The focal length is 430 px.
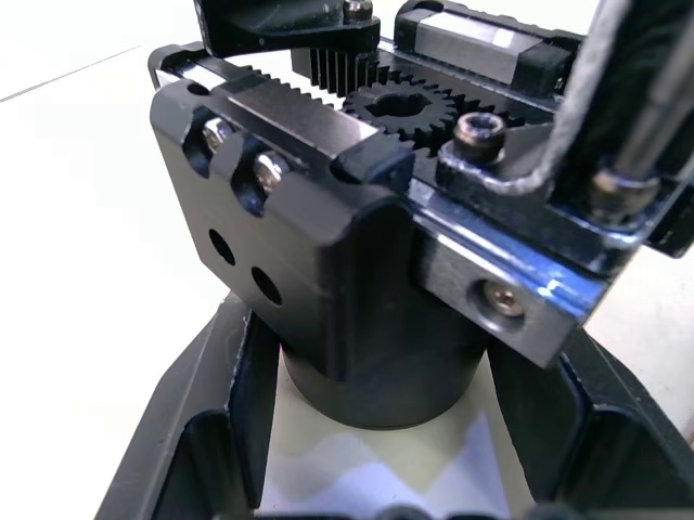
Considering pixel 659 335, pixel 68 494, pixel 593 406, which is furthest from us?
pixel 659 335

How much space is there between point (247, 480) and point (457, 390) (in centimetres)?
4.2

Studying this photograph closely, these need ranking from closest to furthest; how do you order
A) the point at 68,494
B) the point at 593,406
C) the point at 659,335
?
the point at 593,406
the point at 68,494
the point at 659,335

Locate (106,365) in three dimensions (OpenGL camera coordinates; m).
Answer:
(-0.056, -0.026, -0.098)

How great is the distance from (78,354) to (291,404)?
53mm

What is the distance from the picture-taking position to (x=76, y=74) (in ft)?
0.667

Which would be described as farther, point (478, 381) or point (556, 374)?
point (478, 381)

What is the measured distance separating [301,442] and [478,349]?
0.042 meters

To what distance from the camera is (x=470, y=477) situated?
0.272 ft

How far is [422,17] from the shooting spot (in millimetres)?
70

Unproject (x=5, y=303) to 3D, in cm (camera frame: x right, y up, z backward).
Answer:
(-8.9, -1.3, -10.9)

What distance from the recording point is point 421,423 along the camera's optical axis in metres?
0.087

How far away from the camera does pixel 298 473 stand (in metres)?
0.084

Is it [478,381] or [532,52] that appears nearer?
[532,52]

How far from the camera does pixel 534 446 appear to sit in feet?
0.226

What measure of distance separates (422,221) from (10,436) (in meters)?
0.098

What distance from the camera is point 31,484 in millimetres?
81

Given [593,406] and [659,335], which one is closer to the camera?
[593,406]

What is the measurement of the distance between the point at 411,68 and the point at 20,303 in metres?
0.113

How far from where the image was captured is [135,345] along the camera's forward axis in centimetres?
10.1

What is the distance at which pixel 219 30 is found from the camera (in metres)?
0.063

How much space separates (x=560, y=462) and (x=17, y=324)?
0.406 feet

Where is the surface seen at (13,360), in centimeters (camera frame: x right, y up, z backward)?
(-7.9, -2.5, -9.9)
